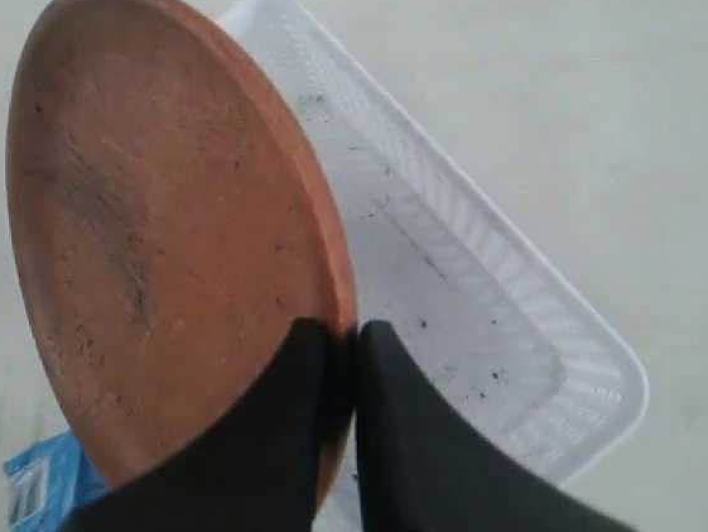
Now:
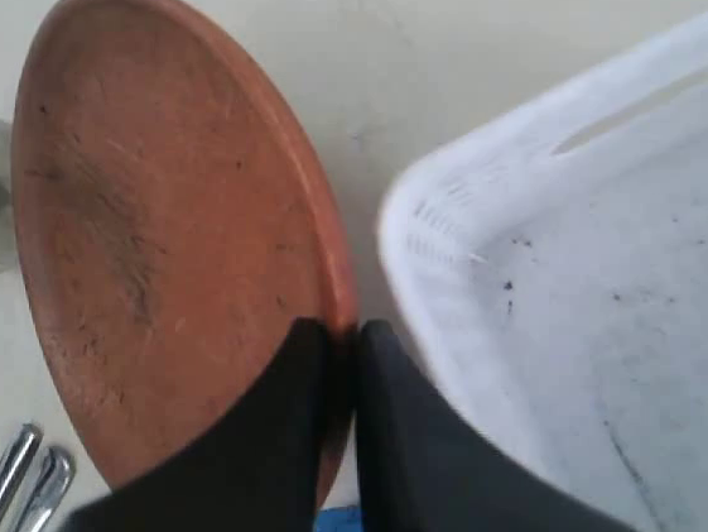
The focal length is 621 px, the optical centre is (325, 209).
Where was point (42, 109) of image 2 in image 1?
moved
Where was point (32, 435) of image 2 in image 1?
out of view
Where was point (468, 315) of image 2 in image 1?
hidden
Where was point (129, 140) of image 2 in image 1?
moved
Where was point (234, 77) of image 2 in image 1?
moved
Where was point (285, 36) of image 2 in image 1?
hidden
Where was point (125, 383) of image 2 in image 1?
moved
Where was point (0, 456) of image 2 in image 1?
out of view
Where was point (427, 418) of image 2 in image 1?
on the gripper
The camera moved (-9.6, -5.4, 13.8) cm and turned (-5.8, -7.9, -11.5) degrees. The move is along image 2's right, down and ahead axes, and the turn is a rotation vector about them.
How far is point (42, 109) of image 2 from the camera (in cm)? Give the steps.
Same point in image 1: it moved, so can't triangulate
Estimated depth ≈ 18.8 cm
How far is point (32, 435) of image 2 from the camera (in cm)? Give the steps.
Same point in image 1: out of view, so can't triangulate
Estimated depth ≈ 25.7 cm
